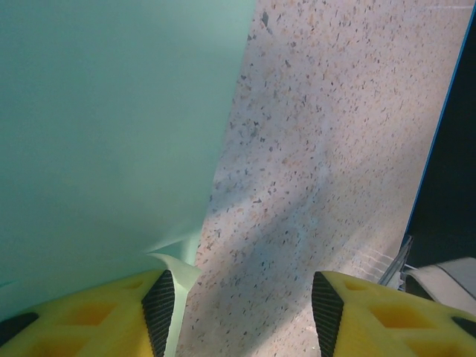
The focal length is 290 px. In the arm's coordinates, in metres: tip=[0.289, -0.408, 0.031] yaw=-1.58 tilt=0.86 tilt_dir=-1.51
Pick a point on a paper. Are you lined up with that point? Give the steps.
Paper: pixel (111, 126)
Spot straight below the gripper: (199, 256)
Offset right in the image ≈ -0.022 m
Offset up in the image ≈ 0.053 m
Image right, in the arm's axes = (cos(yaw), sin(yaw)) = (cos(-1.58), sin(-1.58)) = (-0.009, -1.000)
Image up, in the arm's axes = (-sin(yaw), cos(yaw)) = (1.000, -0.009)
Move = offset right × image right + offset up × image up = -0.022 × (-0.009, -1.000) + 0.053 × (1.000, -0.009) = (0.053, 0.022) m
Target = tip + move = (0.289, -0.408) + (0.053, 0.022) = (0.342, -0.386) m
Length of the move = √(0.053² + 0.022²) = 0.057 m
Lined up (within 0.02 m)? 0.057 ≥ 0.02, so no
